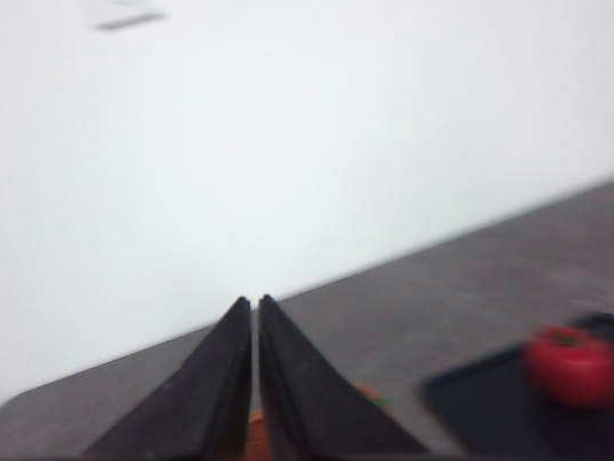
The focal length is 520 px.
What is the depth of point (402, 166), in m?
0.857
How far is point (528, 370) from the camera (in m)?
0.599
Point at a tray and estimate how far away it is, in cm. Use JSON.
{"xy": [488, 415], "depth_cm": 54.7}
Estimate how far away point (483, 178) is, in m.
0.912
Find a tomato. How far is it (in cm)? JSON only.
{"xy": [568, 366], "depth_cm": 51.4}
